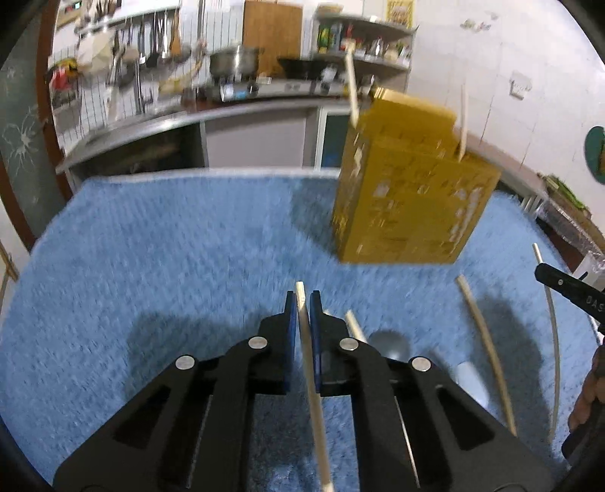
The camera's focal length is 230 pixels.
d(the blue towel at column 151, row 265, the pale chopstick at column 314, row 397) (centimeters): 20.0
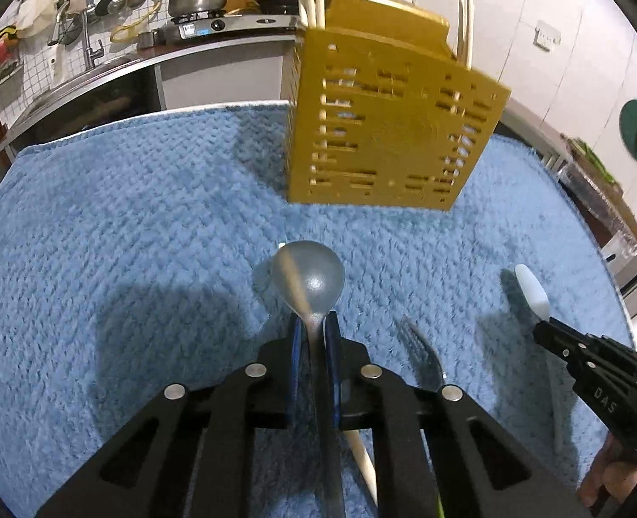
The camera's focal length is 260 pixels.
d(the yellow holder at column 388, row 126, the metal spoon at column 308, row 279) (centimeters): 10.7
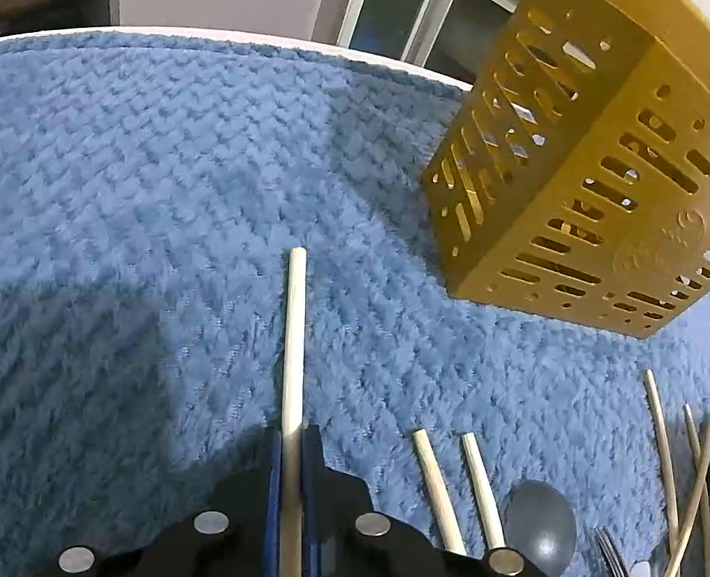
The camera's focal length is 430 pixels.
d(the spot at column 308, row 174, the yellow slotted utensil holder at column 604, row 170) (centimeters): 12.1
